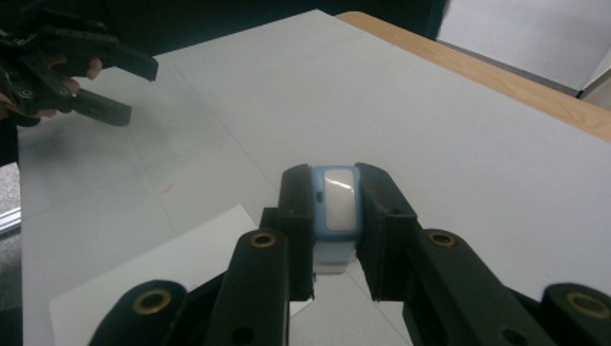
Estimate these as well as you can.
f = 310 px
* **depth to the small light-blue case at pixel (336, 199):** 9.0 centimetres
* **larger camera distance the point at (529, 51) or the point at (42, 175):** The point at (529, 51)
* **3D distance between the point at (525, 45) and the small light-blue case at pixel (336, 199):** 175.1 centimetres
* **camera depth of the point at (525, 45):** 140.6 centimetres
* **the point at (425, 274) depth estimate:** 6.4 centimetres
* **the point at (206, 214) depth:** 26.7 centimetres
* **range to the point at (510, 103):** 36.1 centimetres
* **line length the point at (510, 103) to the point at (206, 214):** 35.7 centimetres
